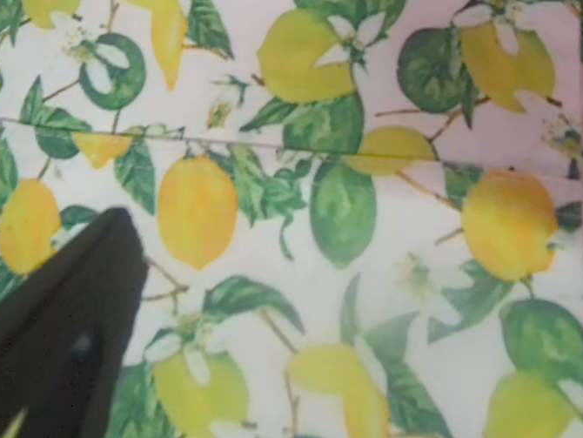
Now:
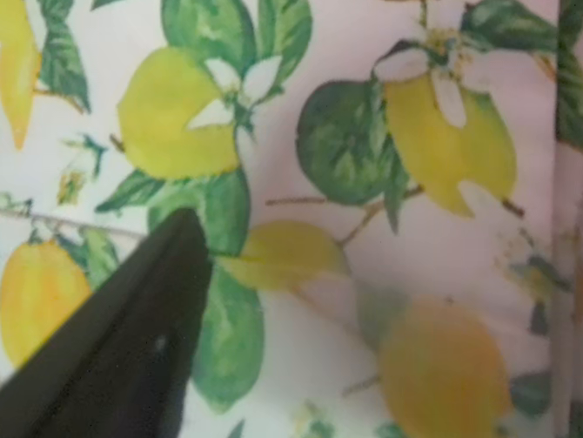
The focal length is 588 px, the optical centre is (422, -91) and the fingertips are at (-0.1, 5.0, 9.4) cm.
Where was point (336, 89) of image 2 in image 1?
[425, 34]
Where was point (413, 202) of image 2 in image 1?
[482, 107]
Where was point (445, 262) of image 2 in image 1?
[507, 143]
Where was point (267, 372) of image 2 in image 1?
[378, 234]
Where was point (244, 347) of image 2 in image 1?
[360, 218]
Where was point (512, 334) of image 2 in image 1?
[556, 181]
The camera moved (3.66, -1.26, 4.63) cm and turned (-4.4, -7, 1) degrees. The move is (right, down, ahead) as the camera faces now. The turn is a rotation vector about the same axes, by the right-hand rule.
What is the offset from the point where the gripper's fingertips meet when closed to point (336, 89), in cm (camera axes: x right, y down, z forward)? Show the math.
Match in image 1: (425, 34)
Lens distortion: small
Corrected for the turn = (425, 34) rotated by (4.4, 7, -1) degrees = (499, -12)
Disparity in x = 499 - 336 = 163 px
Pixels from centre = 499 - 422 = 77 px
Depth = (focal length × move right - pixels from centre × move ahead) / disparity = (588 × 3.66 - 77 × 4.63) / 163 = (2152.08 - 356.51) / 163 = 1795.57 / 163 = 11.0 cm
Right of the camera ≈ -1.6 cm
Down from the camera ≈ 3.1 cm
From the fingertips = (right, down, depth) - fingertips = (-1.6, 3.1, 11.0) - (-0.1, 5.0, 9.4) = (-1.5, -1.9, 1.6) cm
Between the fingers? no
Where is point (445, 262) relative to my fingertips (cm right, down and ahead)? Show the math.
Match in image 1: (507, 143)
Lens distortion: small
Corrected for the turn = (507, 143) rotated by (4.4, 7, -1) degrees = (582, 95)
Disparity in y = 95 - 262 = -167 px
Pixels from centre = 95 - (-91) = 186 px
Depth = (focal length × move down - pixels from centre × move ahead) / disparity = (588 × (-1.26) - 186 × 4.63) / (-167) = (-740.88 - 861.18) / (-167) = -1602.06 / (-167) = 9.6 cm
Right of the camera ≈ 0.4 cm
Down from the camera ≈ 5.4 cm
From the fingertips = (right, down, depth) - fingertips = (0.4, 5.4, 9.6) - (-0.1, 5.0, 9.4) = (0.5, 0.4, 0.2) cm
Between the fingers? yes
